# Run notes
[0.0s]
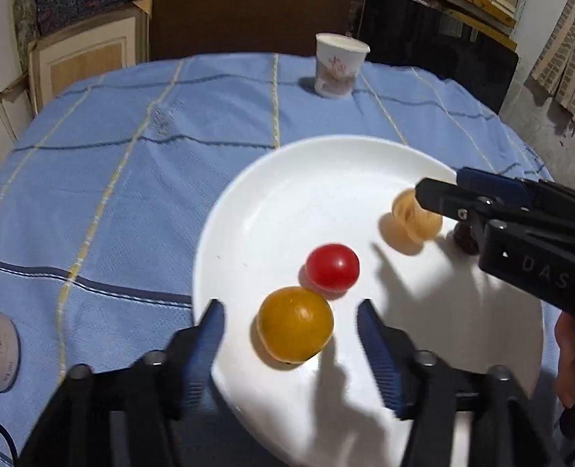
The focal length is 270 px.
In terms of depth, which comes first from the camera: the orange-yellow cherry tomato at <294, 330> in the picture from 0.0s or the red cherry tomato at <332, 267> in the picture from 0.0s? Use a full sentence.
Out of the orange-yellow cherry tomato at <294, 330> in the picture from 0.0s and the red cherry tomato at <332, 267> in the picture from 0.0s, closest to the camera is the orange-yellow cherry tomato.
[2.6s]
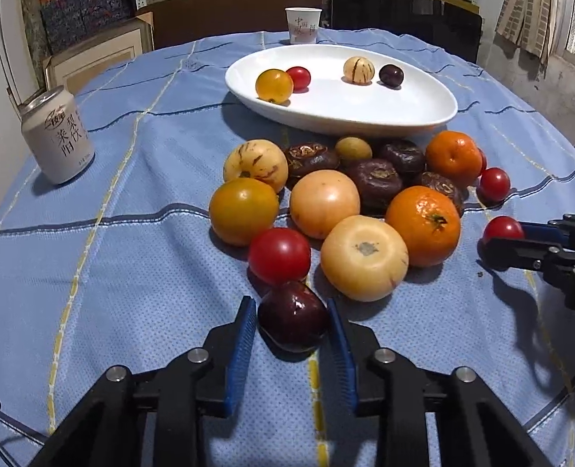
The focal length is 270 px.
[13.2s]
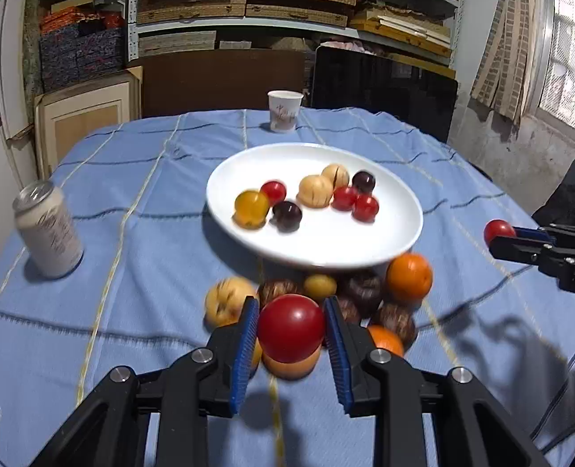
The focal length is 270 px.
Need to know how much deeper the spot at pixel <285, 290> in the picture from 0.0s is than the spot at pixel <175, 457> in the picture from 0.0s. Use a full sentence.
Subtracting the depth of the spot at pixel <175, 457> in the picture from 0.0s from that of the spot at pixel <285, 290> in the picture from 0.0s gives 0.088 metres.
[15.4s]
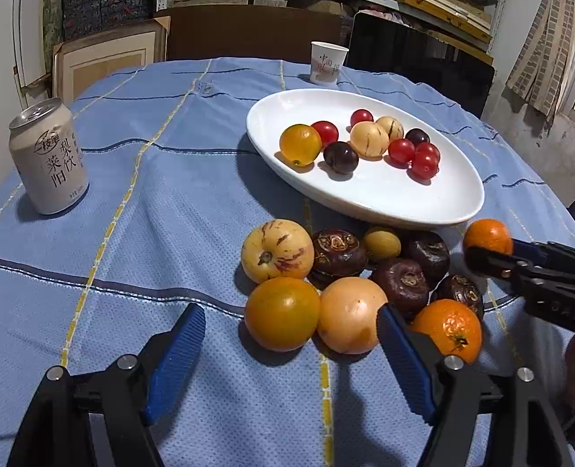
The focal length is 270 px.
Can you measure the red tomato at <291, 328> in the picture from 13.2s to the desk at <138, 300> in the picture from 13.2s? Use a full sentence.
Between the red tomato at <291, 328> in the picture from 13.2s and the desk at <138, 300> in the picture from 13.2s, the distance is 0.170 metres.
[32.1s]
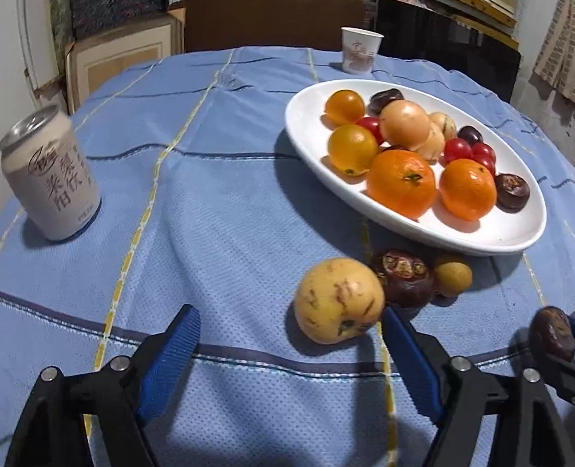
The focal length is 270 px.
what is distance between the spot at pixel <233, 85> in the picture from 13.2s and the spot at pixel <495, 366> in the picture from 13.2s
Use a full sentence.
The distance separating the spot at pixel <233, 85> in the picture from 13.2s and the spot at pixel <495, 366> in the picture from 13.2s is roughly 1.411 metres.
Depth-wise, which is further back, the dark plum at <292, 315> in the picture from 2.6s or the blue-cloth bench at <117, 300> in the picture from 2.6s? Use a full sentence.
Seen from the camera, of the dark plum at <292, 315> in the picture from 2.6s and the blue-cloth bench at <117, 300> in the picture from 2.6s the further one is the blue-cloth bench.
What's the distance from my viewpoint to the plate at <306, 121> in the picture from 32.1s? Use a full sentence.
The plate at <306, 121> in the picture from 32.1s lies at roughly 0.223 metres from the camera.
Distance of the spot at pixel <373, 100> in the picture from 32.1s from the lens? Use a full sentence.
Measured from the camera, the spot at pixel <373, 100> in the picture from 32.1s is 0.267 metres away.
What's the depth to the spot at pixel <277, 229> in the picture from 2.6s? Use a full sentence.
The spot at pixel <277, 229> in the picture from 2.6s is at a depth of 0.136 metres.
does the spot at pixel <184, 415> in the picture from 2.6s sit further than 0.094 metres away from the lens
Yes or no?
no
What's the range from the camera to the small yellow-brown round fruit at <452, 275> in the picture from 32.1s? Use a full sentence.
The image puts the small yellow-brown round fruit at <452, 275> in the picture from 32.1s at a depth of 0.133 metres.
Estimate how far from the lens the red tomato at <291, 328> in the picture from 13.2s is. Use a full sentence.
The range from the camera to the red tomato at <291, 328> in the picture from 13.2s is 0.111 metres.
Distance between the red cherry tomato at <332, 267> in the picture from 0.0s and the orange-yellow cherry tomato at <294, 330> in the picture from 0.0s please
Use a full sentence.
The actual distance between the red cherry tomato at <332, 267> in the picture from 0.0s and the orange-yellow cherry tomato at <294, 330> in the picture from 0.0s is close to 0.046 metres.
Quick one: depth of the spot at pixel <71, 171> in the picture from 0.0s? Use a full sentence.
The range from the camera to the spot at pixel <71, 171> in the picture from 0.0s is 0.214 metres.
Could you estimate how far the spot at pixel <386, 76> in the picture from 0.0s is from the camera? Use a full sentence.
Along the camera's viewing axis, the spot at pixel <386, 76> in the picture from 0.0s is 0.437 metres out.
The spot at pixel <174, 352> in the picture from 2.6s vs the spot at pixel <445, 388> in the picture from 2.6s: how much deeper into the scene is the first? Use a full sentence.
From the camera, the spot at pixel <174, 352> in the picture from 2.6s is more distant than the spot at pixel <445, 388> in the picture from 2.6s by 0.053 metres.
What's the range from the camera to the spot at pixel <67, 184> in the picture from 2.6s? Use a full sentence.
The distance from the camera to the spot at pixel <67, 184> in the picture from 2.6s is 0.205 metres.
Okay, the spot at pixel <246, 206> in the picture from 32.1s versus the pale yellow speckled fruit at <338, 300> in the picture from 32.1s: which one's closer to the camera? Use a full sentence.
Measured from the camera, the closer of the spot at pixel <246, 206> in the picture from 32.1s and the pale yellow speckled fruit at <338, 300> in the picture from 32.1s is the pale yellow speckled fruit at <338, 300> in the picture from 32.1s.
